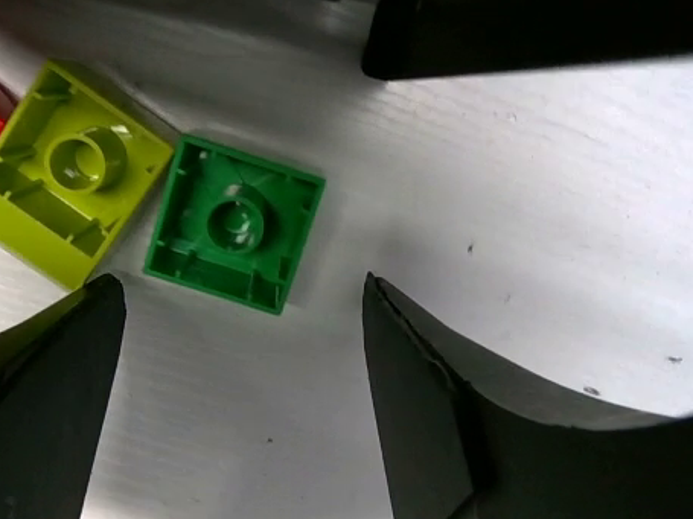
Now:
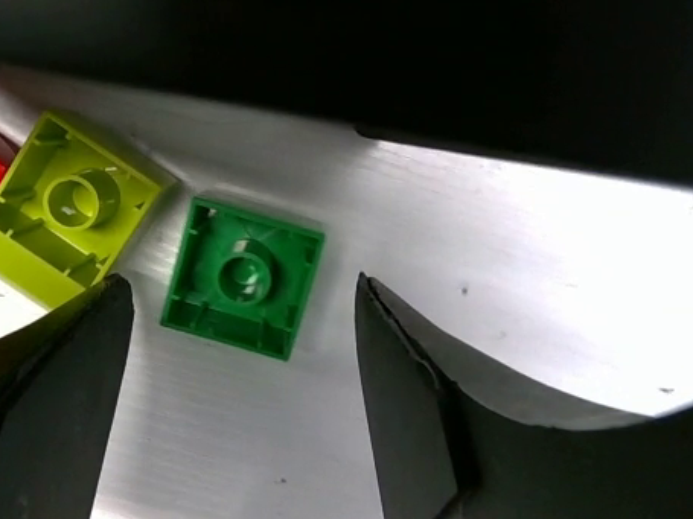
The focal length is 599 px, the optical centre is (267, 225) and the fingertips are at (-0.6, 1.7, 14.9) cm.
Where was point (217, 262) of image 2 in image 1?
[206, 207]
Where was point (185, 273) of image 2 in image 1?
[171, 217]
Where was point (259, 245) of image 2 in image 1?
[253, 191]
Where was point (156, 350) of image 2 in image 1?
[137, 302]
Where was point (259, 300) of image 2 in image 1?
[250, 250]
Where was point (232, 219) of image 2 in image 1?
[224, 161]
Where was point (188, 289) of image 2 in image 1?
[174, 236]
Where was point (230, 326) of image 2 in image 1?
[219, 277]
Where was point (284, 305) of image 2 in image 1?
[277, 256]
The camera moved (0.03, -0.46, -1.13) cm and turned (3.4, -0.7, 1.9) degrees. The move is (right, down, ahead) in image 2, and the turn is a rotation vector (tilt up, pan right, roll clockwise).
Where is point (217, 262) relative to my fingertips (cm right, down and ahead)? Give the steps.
Same point in image 1: (206, 207)
Lens distortion: small
Corrected for the turn = (206, 207) rotated by (-3.4, 0.7, -1.9) degrees = (213, 244)
Shift in y = 244 - 262 = -18 px
Pixels from centre = 244 - 225 = 19 px
Depth = (focal length * move down - pixels from centre * move ahead) / shift = (599 * (-0.46) - 19 * (-1.13)) / (-18) = (-275.54 - (-21.47)) / (-18) = -254.07 / (-18) = 14.1 cm
Right of the camera = (x - centre x) * depth / focal length = (217 - 267) * 14.1 / 599 = -1.2 cm
Down from the camera = (y - centre y) * depth / focal length = (262 - 225) * 14.1 / 599 = 0.9 cm
Offset = (right, down, depth) - fingertips = (-1.2, 0.9, 14.1) - (-0.6, 1.7, 14.9) = (-0.6, -0.8, -0.8) cm
Between the fingers? maybe
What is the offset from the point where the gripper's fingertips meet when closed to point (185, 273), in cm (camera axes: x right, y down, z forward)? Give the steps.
Same point in image 1: (171, 217)
Lens distortion: small
Corrected for the turn = (171, 217) rotated by (-3.4, 0.7, -1.9) degrees = (179, 256)
Shift in y = 256 - 273 = -17 px
Pixels from centre = 256 - 225 = 31 px
Depth = (focal length * move down - pixels from centre * move ahead) / shift = (599 * (-0.46) - 31 * (-1.13)) / (-17) = (-275.54 - (-35.03)) / (-17) = -240.51 / (-17) = 14.1 cm
Right of the camera = (x - centre x) * depth / focal length = (185 - 267) * 14.1 / 599 = -1.9 cm
Down from the camera = (y - centre y) * depth / focal length = (273 - 225) * 14.1 / 599 = 1.1 cm
Offset = (right, down, depth) - fingertips = (-1.9, 1.1, 14.1) - (-0.6, 1.7, 14.9) = (-1.3, -0.6, -0.8) cm
Between the fingers? yes
